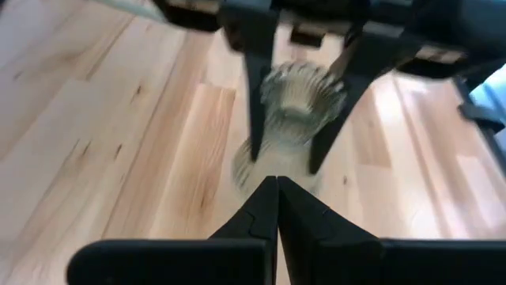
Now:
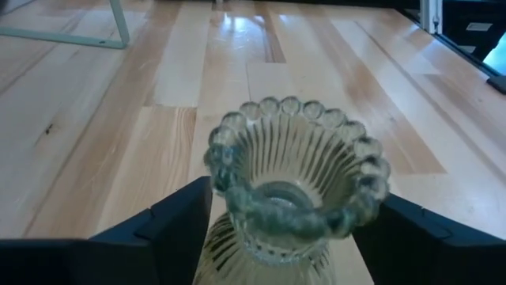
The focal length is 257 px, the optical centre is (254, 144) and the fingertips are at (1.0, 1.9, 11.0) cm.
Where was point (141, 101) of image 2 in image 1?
[198, 78]
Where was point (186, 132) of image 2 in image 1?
[226, 110]
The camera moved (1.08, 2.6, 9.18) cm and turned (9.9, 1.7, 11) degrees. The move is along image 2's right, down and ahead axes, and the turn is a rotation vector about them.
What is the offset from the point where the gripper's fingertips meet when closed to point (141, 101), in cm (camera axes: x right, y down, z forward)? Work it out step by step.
Match in image 1: (198, 78)
Lens distortion: small
Corrected for the turn = (198, 78) rotated by (-9.9, -1.7, -11) degrees = (184, 135)
Disparity in x = 184 - 141 = 43 px
Pixels from centre = 184 - 254 = -70 px
Depth = (focal length × move right - pixels from centre × move ahead) / disparity = (257 × 1.08 - (-70) × 9.18) / 43 = (277.56 - (-642.6)) / 43 = 920.16 / 43 = 21.4 cm
Right of the camera = (x - centre x) × depth / focal length = (141 - 254) × 21.4 / 257 = -9.4 cm
Down from the camera = (y - centre y) × depth / focal length = (101 - 144) × 21.4 / 257 = -3.6 cm
From the fingertips = (right, down, depth) - fingertips = (-9.4, -3.6, 21.4) - (1.0, 1.9, 11.0) = (-10.4, -5.5, 10.4) cm
Between the fingers? no
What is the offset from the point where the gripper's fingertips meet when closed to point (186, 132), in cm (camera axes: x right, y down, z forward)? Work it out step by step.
Match in image 1: (226, 110)
Lens distortion: small
Corrected for the turn = (226, 110) rotated by (-9.9, -1.7, -11) degrees = (217, 161)
Disparity in x = 217 - 186 = 31 px
Pixels from centre = 217 - 254 = -37 px
Depth = (focal length × move right - pixels from centre × move ahead) / disparity = (257 × 1.08 - (-37) × 9.18) / 31 = (277.56 - (-339.66)) / 31 = 617.22 / 31 = 19.9 cm
Right of the camera = (x - centre x) × depth / focal length = (186 - 254) × 19.9 / 257 = -5.3 cm
Down from the camera = (y - centre y) × depth / focal length = (132 - 144) × 19.9 / 257 = -0.9 cm
From the fingertips = (right, down, depth) - fingertips = (-5.3, -0.9, 19.9) - (1.0, 1.9, 11.0) = (-6.3, -2.8, 8.9) cm
Between the fingers? no
